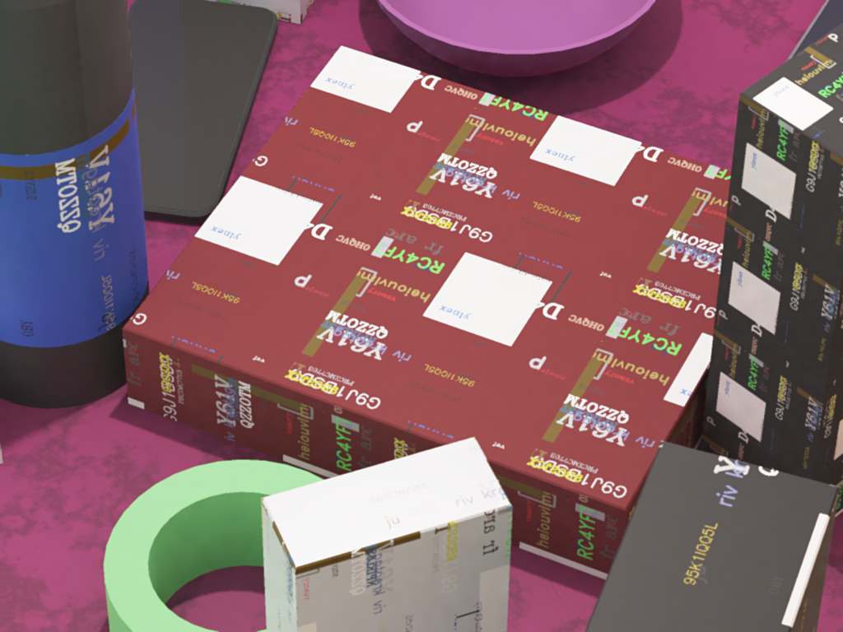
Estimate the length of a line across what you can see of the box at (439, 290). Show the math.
Real size ≈ 24.3 cm
Opposite edges: (215, 208), (706, 389)
Size in the image = √((706 − 215)² + (389 − 208)²) = 523 px
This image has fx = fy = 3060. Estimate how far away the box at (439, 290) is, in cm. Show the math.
Distance = focal length × real size ÷ size in the image = 3060 × 24.3 ÷ 523 = 142.2 cm
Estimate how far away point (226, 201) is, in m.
1.409
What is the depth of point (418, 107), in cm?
145.6
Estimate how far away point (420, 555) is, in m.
1.122
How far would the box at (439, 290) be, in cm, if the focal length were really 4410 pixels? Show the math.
Distance = focal length × real size ÷ size in the image = 4410 × 24.3 ÷ 523 = 204.9 cm
